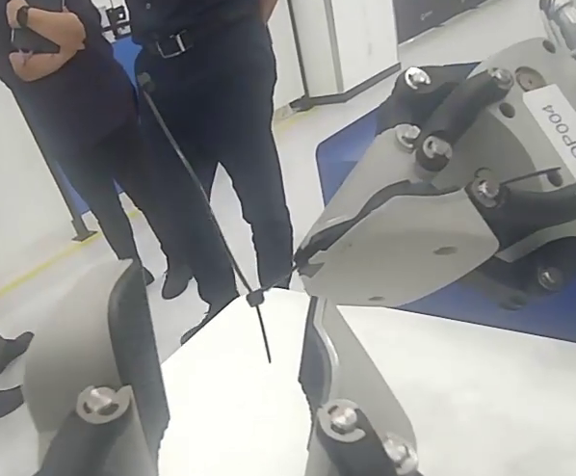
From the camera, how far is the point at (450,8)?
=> 19.1 ft.
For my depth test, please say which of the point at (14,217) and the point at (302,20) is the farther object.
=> The point at (302,20).
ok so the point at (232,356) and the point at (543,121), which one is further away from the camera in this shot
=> The point at (232,356).
